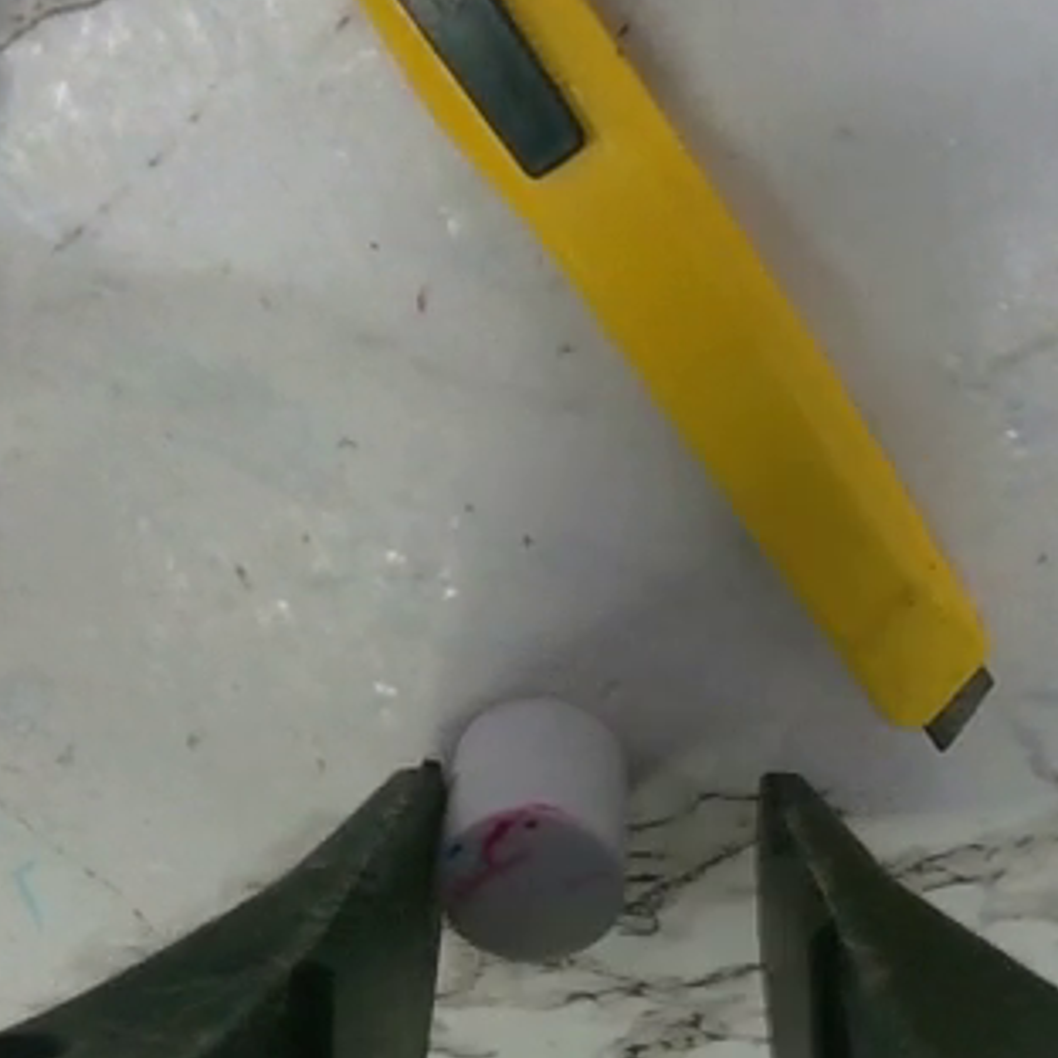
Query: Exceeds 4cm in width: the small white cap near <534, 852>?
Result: no
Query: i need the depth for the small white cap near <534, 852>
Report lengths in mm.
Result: 136mm
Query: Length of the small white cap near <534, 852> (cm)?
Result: 2.8cm
